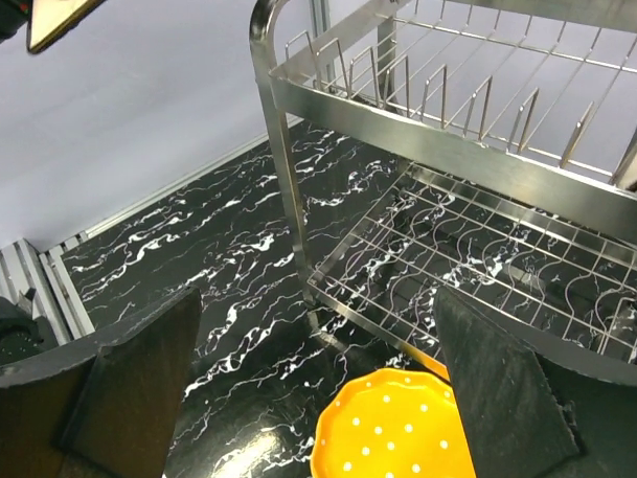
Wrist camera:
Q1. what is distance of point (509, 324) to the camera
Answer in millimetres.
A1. 102

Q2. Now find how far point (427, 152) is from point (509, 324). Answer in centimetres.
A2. 19

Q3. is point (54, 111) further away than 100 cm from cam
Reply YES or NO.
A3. NO

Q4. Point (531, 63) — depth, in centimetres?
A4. 58

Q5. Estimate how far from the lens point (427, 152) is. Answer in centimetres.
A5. 27

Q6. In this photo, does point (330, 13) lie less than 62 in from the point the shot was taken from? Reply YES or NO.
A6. YES

